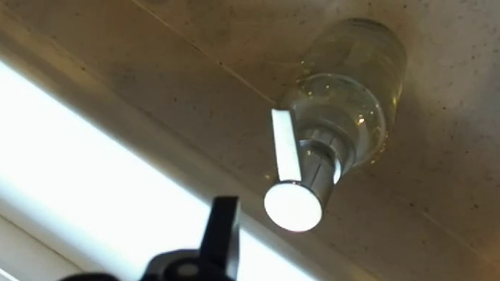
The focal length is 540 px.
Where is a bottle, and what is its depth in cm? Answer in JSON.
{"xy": [334, 112], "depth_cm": 28.6}
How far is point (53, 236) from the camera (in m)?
0.343
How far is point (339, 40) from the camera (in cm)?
34.9
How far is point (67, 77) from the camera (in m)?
0.327
